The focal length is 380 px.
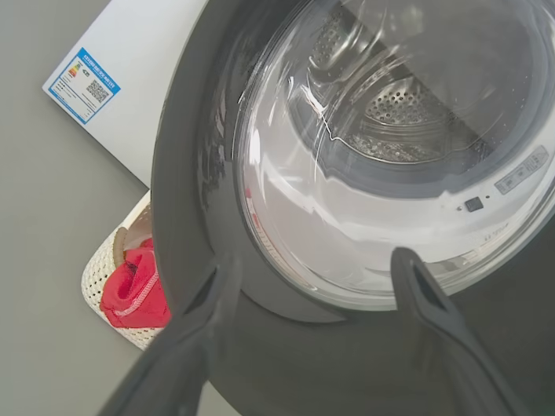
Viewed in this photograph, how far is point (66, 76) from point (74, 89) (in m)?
0.020

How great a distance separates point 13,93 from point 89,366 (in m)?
0.423

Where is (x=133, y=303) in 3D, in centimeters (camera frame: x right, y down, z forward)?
(-15.6, 10.6, 43.1)

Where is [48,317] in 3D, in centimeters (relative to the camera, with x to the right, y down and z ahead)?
(-30.4, 14.7, 52.7)

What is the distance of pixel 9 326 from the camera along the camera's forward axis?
48.9 centimetres

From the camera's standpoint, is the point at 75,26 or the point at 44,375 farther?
the point at 75,26

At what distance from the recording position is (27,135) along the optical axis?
60.3 cm

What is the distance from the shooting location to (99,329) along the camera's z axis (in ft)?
1.867

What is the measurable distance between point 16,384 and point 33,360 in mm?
32

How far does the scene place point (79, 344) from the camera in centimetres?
53.9

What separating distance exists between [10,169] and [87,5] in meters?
0.402

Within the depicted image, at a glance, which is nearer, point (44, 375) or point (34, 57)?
point (44, 375)

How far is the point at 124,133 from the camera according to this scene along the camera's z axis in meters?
0.634

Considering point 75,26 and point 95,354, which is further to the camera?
point 75,26

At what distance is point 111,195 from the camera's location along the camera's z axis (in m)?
0.670

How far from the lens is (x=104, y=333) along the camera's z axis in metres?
0.571

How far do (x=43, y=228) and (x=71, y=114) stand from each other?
0.194 metres

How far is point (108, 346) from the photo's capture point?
56.6cm

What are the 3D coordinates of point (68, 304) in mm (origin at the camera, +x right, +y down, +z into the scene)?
(-290, 137, 553)

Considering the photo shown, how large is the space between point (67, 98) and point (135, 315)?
380mm

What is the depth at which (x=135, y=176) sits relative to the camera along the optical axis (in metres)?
0.716
